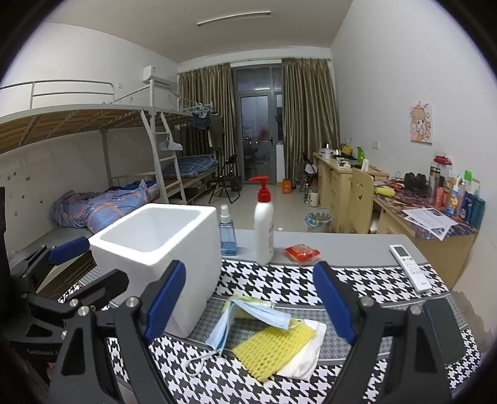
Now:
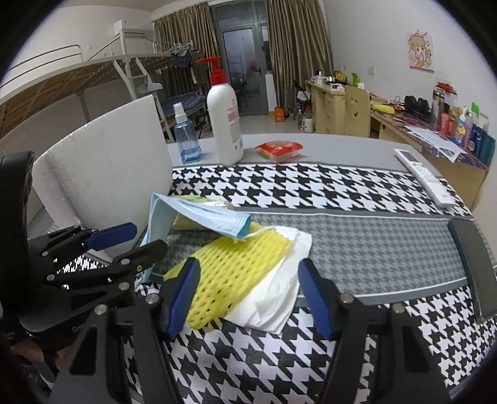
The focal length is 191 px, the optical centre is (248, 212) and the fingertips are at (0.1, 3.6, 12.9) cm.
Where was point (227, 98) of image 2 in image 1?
[270, 214]
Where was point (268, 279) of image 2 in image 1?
[302, 351]
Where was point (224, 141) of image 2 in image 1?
[262, 247]
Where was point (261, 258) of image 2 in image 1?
[299, 340]
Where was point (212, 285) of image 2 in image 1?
[270, 356]
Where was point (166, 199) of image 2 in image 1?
[238, 303]
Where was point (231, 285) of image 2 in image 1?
[283, 355]
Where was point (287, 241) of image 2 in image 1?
[313, 330]
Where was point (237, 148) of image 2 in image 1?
[270, 252]
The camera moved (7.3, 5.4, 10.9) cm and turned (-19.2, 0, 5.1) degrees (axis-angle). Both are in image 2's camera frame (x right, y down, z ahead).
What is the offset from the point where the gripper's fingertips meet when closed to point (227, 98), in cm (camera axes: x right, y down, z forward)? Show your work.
Same point in image 1: (270, 214)
Lens distortion: too large to triangulate
Depth by eye: about 26.7 cm
Right of the camera: about -3.4 cm
Down from the camera: about -18.3 cm
Offset = (right, down, depth) - fingertips = (-3.4, -18.3, 26.7) - (0.1, 3.6, 12.9) = (-3.5, -21.9, 13.8) cm
Is that point where the fingertips would close? no
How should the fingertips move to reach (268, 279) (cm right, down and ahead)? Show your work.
Same point in image 1: (302, 351)
Lens distortion: too large to triangulate
Depth by eye: about 14.9 cm
Right of the camera: about 1.6 cm
Down from the camera: about 5.5 cm
Offset = (right, down, depth) - fingertips = (1.6, 5.5, 14.9) - (0.1, 3.6, 12.9) = (1.5, 1.9, 2.0) cm
Is that point where the fingertips would close? no
